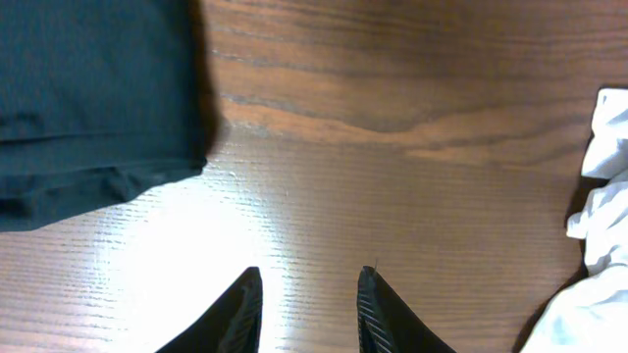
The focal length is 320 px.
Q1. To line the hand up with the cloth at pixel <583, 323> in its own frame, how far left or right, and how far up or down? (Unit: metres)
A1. 0.214 metres right / 0.139 metres down

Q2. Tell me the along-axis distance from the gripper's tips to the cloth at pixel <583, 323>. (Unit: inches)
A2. Around 4.3 inches

